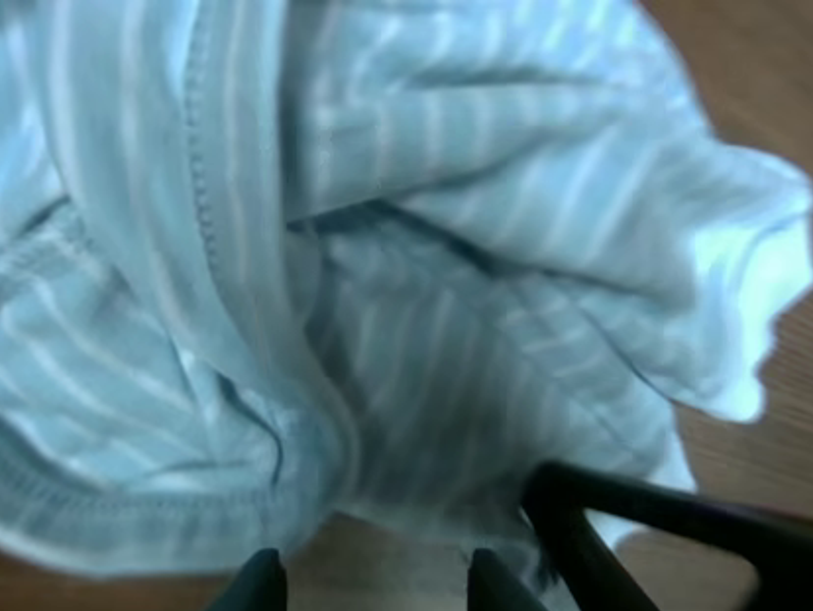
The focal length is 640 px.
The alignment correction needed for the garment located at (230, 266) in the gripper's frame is 1.0 inches to the left and 1.5 inches up.
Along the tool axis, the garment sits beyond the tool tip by 1.3 inches.
